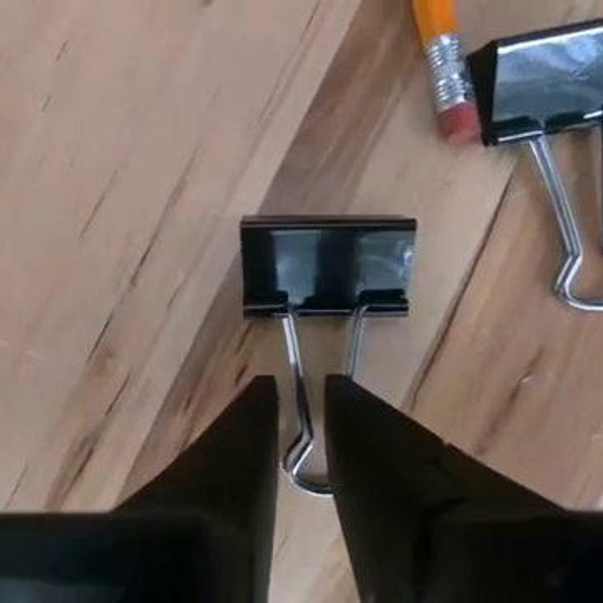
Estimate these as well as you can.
If you trim the photo inward from its left edge, which gets cut off first, the binder clip near (x=565, y=77) or the pencil near (x=444, y=82)? -> the pencil
To move the pencil near (x=444, y=82) to the centre of the picture, should it be slid right or left? -> left
Mirror this picture across its vertical midline: is the binder clip near (x=565, y=77) now right or left of centre? -> left
